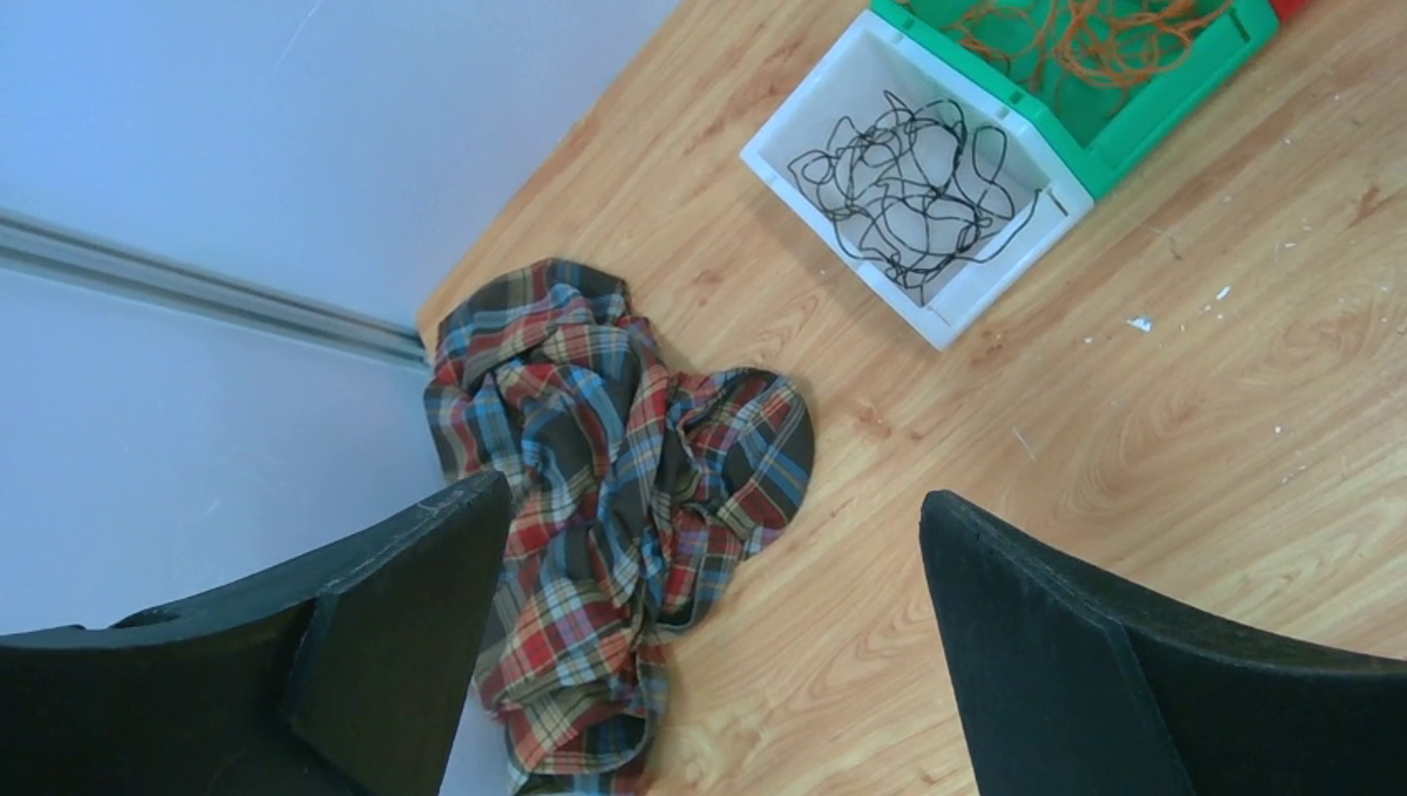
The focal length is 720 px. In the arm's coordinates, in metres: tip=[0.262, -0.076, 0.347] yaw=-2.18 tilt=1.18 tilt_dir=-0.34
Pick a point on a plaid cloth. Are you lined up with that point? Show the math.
Plaid cloth: at (652, 456)
Where the gripper would land if lowered straight down: (1017, 551)
Offset right in the image ≈ -0.217 m
Offset up in the image ≈ 0.061 m
Image right, in the arm's axes = (cos(yaw), sin(yaw)) = (cos(-2.18), sin(-2.18)) = (-0.572, -0.820)
Image up, in the arm's axes = (-sin(yaw), cos(yaw)) = (0.820, -0.572)
Move = offset right × image right + offset up × image up = -0.217 × (-0.572, -0.820) + 0.061 × (0.820, -0.572) = (0.174, 0.143) m
Target = tip + move = (0.262, -0.076) + (0.174, 0.143) = (0.436, 0.067) m
Distance to move = √(0.174² + 0.143²) = 0.225 m
Lined up (within 0.02 m)? 0.225 ≥ 0.02, so no
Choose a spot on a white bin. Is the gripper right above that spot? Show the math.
White bin: at (876, 62)
Where the gripper would land if lowered straight down: (1017, 551)
Offset right in the image ≈ -0.051 m
Offset up in the image ≈ 0.308 m
Image right, in the arm's axes = (cos(yaw), sin(yaw)) = (cos(-2.18), sin(-2.18)) = (-0.572, -0.820)
Image up, in the arm's axes = (-sin(yaw), cos(yaw)) = (0.820, -0.572)
Move = offset right × image right + offset up × image up = -0.051 × (-0.572, -0.820) + 0.308 × (0.820, -0.572) = (0.282, -0.134) m
Target = tip + move = (0.262, -0.076) + (0.282, -0.134) = (0.544, -0.210) m
Distance to move = √(0.282² + (-0.134)²) = 0.312 m
Lined up (within 0.02 m)? 0.312 ≥ 0.02, so no
